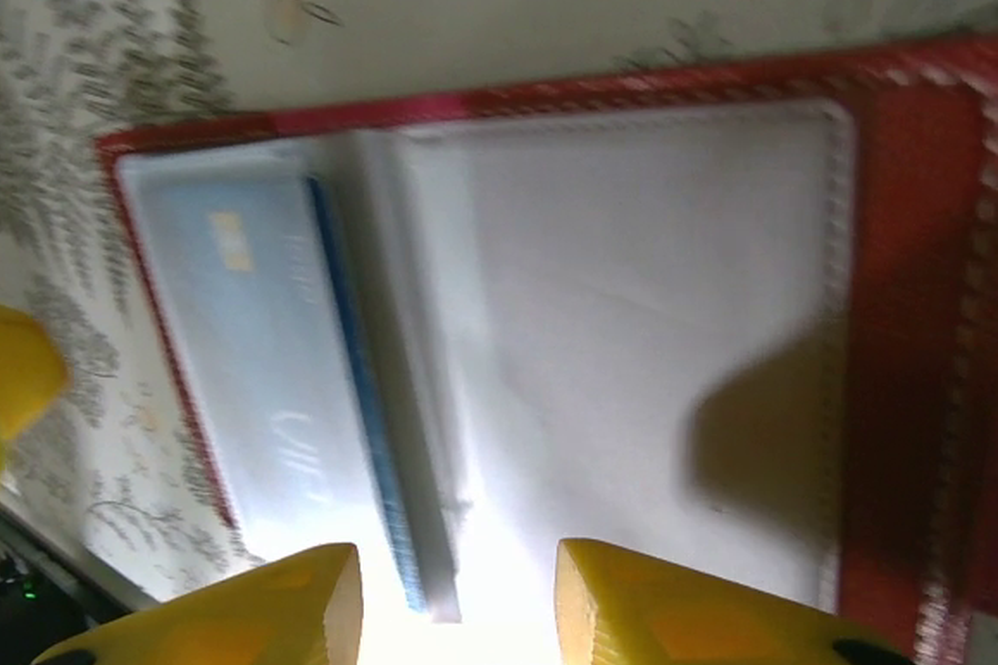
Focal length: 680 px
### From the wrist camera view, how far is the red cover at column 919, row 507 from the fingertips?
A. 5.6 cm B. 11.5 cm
A

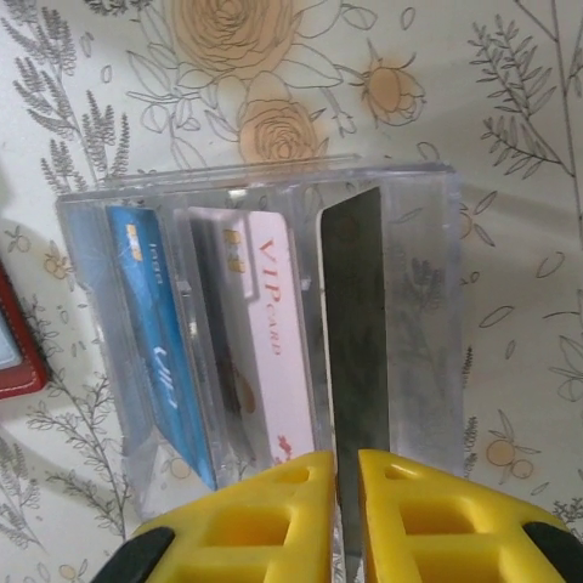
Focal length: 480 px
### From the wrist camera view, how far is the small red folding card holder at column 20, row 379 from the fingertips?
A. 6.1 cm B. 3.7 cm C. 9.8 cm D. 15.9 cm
D

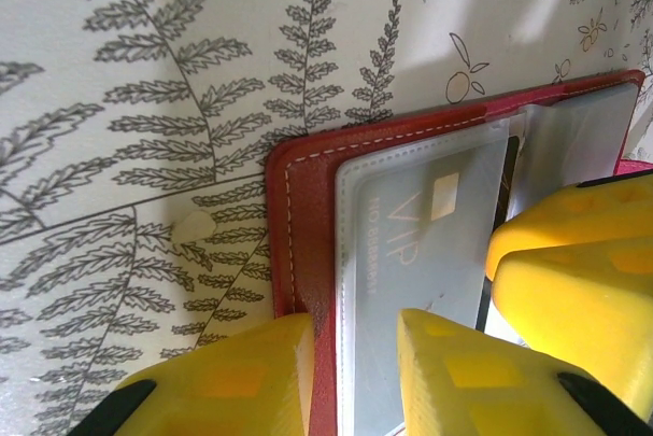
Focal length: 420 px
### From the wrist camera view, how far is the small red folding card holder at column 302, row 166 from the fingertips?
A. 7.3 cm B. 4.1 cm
B

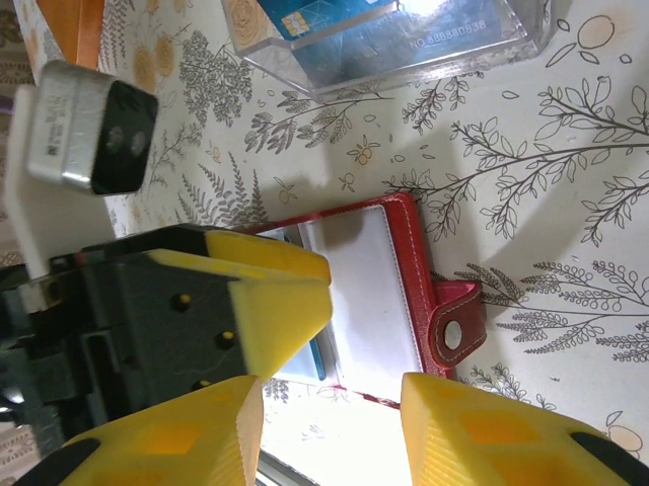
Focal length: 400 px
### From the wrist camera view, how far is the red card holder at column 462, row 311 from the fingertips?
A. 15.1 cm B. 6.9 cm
B

